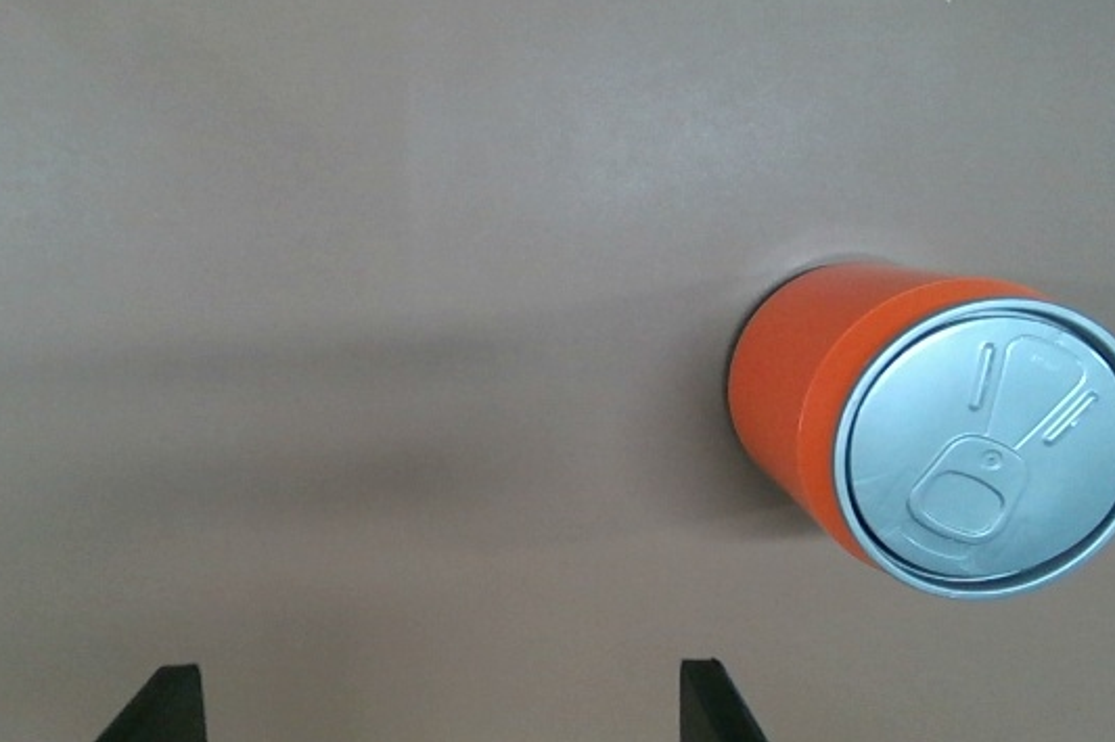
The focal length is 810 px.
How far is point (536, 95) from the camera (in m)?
0.589
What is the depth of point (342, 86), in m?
0.594
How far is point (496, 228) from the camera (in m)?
0.610
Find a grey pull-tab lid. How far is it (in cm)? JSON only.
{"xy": [996, 433], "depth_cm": 42.5}
